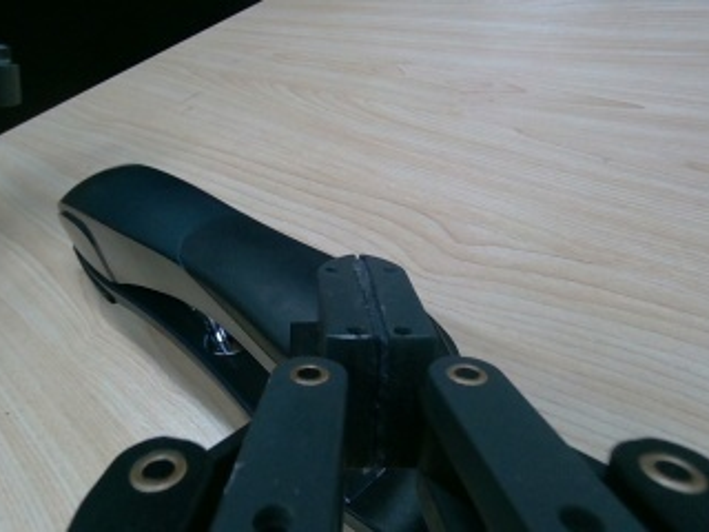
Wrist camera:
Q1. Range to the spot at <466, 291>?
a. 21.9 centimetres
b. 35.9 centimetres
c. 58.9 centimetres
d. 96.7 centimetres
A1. a.

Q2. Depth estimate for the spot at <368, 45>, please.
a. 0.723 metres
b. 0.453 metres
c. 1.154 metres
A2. b.

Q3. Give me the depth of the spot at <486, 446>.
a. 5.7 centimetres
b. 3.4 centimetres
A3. a.

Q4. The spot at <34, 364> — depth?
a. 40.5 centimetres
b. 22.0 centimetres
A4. b.

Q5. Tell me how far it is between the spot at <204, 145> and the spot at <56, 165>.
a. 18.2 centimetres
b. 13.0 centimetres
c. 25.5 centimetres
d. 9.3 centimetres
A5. b.

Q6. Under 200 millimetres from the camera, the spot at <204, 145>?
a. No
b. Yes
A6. a.

